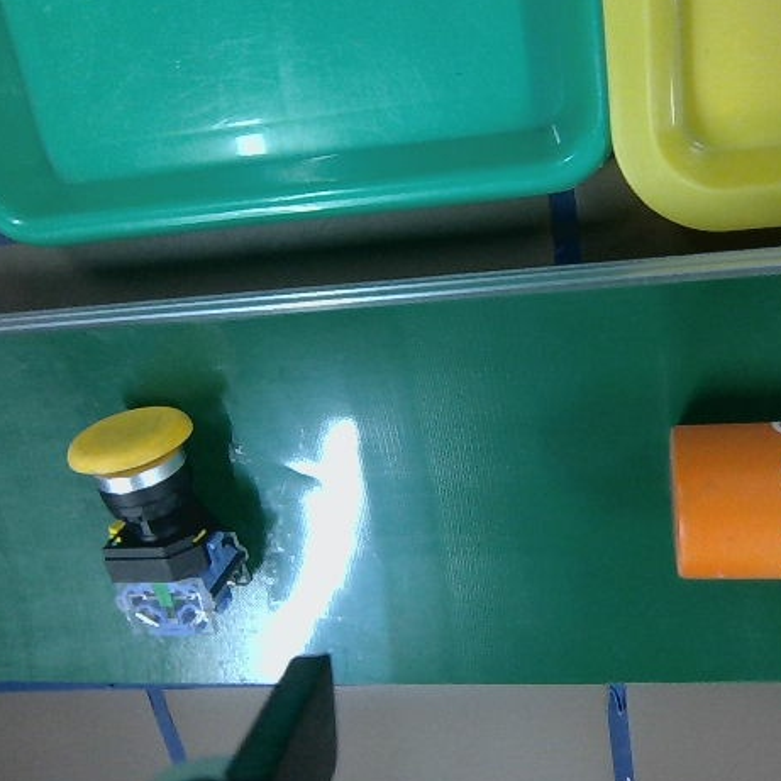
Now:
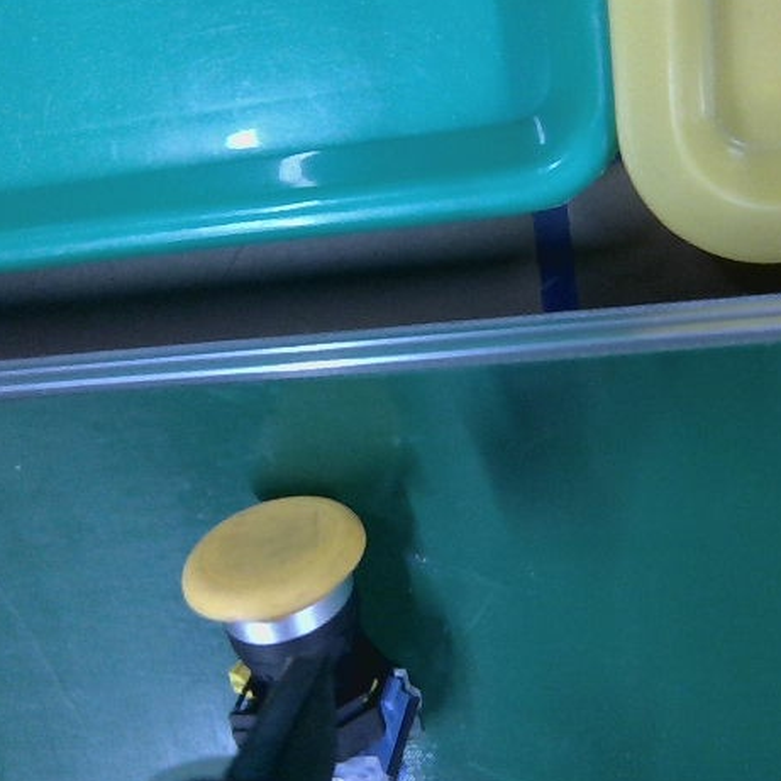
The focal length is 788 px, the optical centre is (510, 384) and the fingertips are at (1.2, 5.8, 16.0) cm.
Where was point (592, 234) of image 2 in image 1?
[593, 212]
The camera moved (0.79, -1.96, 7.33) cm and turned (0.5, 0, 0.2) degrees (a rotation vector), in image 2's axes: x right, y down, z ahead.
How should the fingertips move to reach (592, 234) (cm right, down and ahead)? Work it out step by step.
Match in image 1: (593, 212)
Lens distortion: small
With the camera's turn undone = (593, 212) rotated by (-0.5, 0, -0.2) degrees = (592, 219)
Disparity in y = 219 - 234 = -15 px
Pixels from centre = 219 - 384 = -165 px
Depth = (focal length * move down - pixels from centre * move ahead) / disparity = (788 * (-1.96) - (-165) * 7.33) / (-15) = (-1544.48 - (-1209.45)) / (-15) = -335.03 / (-15) = 22.3 cm
Right of the camera = (x - centre x) * depth / focal length = (592 - 510) * 22.3 / 788 = 2.3 cm
Down from the camera = (y - centre y) * depth / focal length = (234 - 384) * 22.3 / 788 = -4.2 cm
Offset = (right, down, depth) - fingertips = (2.3, -4.2, 22.3) - (1.2, 5.8, 16.0) = (1.1, -10.0, 6.3) cm
Is that point where the fingertips would close? no
